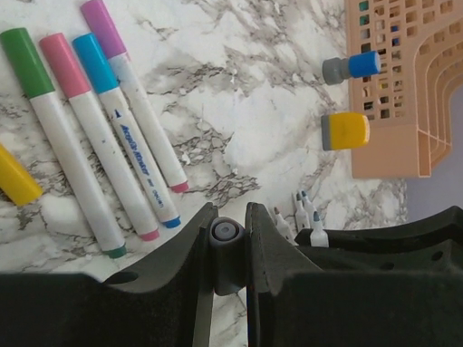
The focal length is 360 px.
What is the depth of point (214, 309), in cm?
26.6
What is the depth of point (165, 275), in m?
0.075
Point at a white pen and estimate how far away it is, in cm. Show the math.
Position in the image: (94, 62)
Edge pixels: (82, 36), (174, 227)
Span in pixels = √((174 - 82)² + (227 - 36)²) = 212 px
True span ≈ 12.0 cm
Distance = focal length · true span / span in pixels = 360 · 12.0 / 212 = 20.4 cm
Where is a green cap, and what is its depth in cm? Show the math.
Position in the image: (20, 49)
Edge pixels: (13, 68), (39, 56)
Span in pixels = √((39 - 13)² + (68 - 56)²) = 29 px
True span ≈ 1.3 cm
Distance = focal length · true span / span in pixels = 360 · 1.3 / 29 = 16.1 cm
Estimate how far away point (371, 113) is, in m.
0.494
